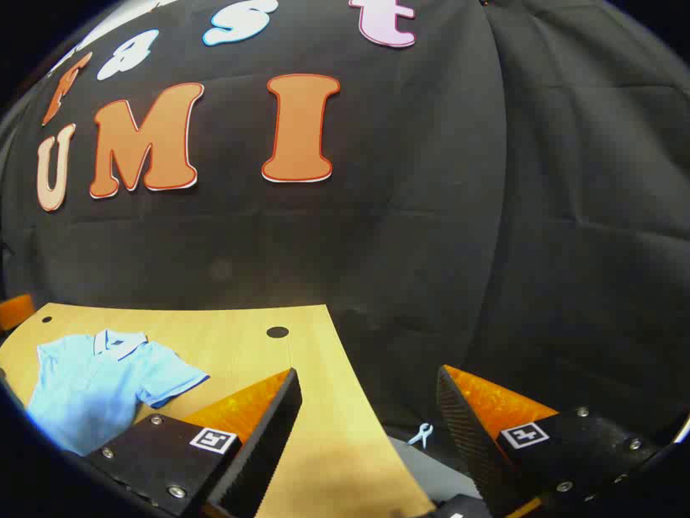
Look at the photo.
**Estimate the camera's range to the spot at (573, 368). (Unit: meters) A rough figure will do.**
0.43 meters

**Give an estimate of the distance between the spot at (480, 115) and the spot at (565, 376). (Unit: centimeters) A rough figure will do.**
77 centimeters

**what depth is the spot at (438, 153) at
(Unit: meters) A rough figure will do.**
0.56 meters

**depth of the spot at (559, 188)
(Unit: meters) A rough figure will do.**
0.43 meters

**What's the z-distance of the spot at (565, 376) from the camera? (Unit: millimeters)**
443 millimeters

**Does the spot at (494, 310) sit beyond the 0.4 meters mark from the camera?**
Yes

